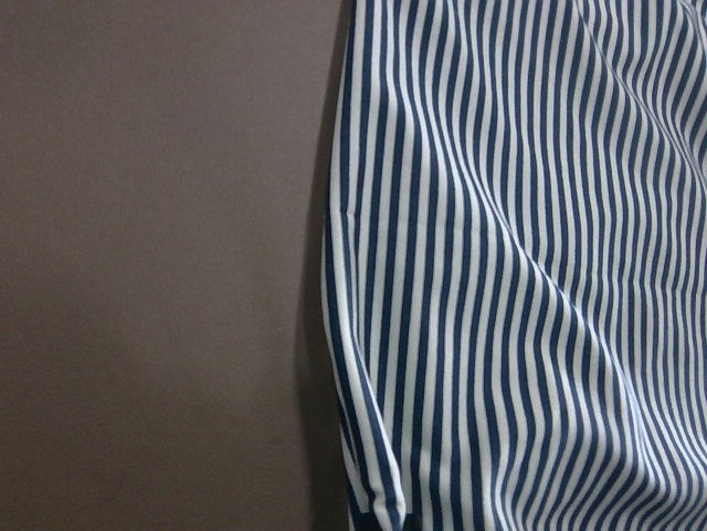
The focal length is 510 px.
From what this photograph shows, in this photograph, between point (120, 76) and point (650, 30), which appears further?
point (650, 30)

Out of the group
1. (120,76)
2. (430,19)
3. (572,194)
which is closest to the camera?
(120,76)

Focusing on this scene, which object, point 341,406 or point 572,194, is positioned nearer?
point 341,406

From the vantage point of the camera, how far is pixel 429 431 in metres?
0.173

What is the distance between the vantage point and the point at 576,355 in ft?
0.686

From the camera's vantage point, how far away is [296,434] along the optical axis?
0.154 m

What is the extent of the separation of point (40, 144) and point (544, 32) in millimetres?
202

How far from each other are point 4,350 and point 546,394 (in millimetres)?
178

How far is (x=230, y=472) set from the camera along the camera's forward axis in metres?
0.146

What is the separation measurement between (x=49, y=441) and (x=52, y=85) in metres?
0.096

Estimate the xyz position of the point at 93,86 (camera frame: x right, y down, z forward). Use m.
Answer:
(-0.074, -0.052, 0.146)

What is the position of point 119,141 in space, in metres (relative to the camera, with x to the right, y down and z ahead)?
(-0.067, -0.037, 0.147)

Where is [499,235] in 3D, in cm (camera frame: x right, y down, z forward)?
(5.6, -1.3, 19.8)

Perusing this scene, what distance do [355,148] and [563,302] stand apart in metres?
0.107

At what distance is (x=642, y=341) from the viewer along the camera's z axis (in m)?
0.236

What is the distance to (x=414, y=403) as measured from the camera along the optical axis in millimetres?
173

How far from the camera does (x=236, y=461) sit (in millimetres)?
147

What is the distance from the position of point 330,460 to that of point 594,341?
12.4 cm

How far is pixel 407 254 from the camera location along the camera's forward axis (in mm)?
180

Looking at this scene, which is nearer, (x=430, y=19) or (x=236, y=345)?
(x=236, y=345)

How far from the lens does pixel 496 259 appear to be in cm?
19.5

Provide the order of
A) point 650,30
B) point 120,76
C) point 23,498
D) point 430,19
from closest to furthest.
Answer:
point 23,498, point 120,76, point 430,19, point 650,30

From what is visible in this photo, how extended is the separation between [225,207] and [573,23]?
180 millimetres
